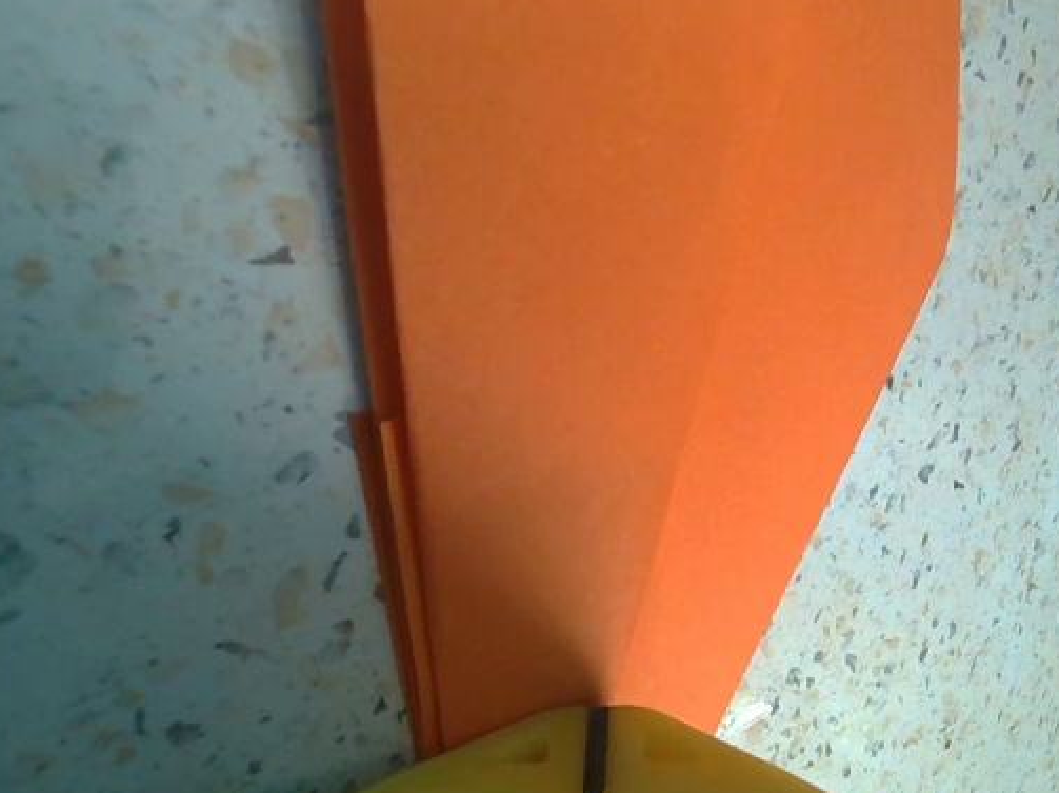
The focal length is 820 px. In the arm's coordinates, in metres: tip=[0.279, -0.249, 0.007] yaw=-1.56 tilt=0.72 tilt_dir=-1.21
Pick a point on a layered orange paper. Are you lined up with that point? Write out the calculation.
Layered orange paper: pixel (651, 175)
Spot straight below the gripper: (580, 743)
Gap right in the image ≈ 0.007 m
Gap up in the image ≈ 0.063 m
Image right, in the arm's axes = (cos(yaw), sin(yaw)) = (cos(-1.56), sin(-1.56)) = (0.011, -1.000)
Image up, in the arm's axes = (-sin(yaw), cos(yaw)) = (1.000, 0.011)
Move = gap right * image right + gap up * image up = 0.007 * (0.011, -1.000) + 0.063 * (1.000, 0.011) = (0.063, -0.006) m
New position = tip + move = (0.279, -0.249) + (0.063, -0.006) = (0.342, -0.255) m
Length of the move = sqrt(0.063^2 + (-0.006)^2) = 0.063 m
Lined up (within 0.02 m)? 0.063 >= 0.02, so no
